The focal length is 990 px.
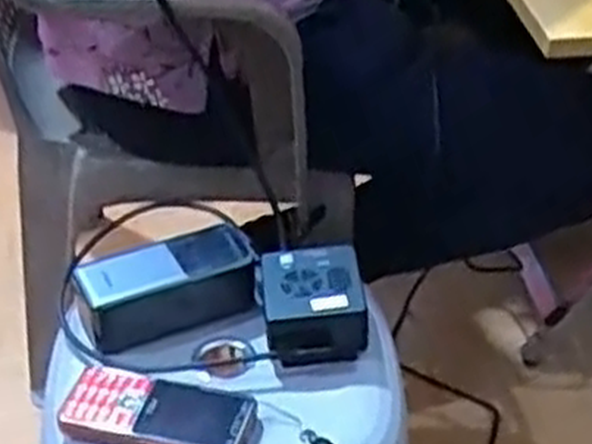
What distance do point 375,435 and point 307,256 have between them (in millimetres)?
147

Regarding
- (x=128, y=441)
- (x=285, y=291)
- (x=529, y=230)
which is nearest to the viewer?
(x=128, y=441)

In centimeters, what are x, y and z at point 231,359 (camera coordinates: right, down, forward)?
(-4.8, 10.3, 73.6)

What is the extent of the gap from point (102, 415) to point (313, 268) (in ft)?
0.61

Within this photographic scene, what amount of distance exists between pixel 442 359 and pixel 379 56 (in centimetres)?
49.2

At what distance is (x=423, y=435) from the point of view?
1.04 m

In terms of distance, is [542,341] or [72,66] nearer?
[72,66]

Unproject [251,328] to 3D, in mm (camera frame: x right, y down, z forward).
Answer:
(-35, 84, 778)

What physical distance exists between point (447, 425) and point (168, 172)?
411 millimetres

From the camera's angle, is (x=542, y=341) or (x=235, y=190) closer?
(x=235, y=190)

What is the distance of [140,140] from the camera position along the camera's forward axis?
931 millimetres

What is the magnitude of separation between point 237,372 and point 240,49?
0.28m

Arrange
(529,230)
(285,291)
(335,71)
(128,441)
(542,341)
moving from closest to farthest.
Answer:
(128,441) → (285,291) → (335,71) → (529,230) → (542,341)

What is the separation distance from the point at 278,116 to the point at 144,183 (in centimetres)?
14.3

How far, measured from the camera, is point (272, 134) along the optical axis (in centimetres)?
88.9

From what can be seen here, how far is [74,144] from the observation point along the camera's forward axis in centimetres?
94.5

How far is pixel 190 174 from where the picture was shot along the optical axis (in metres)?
0.90

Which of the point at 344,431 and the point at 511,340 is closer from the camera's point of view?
the point at 344,431

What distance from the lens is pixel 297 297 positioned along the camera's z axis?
0.72 metres

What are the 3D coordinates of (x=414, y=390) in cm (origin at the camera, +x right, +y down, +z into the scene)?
(13.2, 18.7, 109.2)

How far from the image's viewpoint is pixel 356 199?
3.102 ft

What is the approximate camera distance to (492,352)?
1228 mm

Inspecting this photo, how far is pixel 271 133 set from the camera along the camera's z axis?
0.89 meters
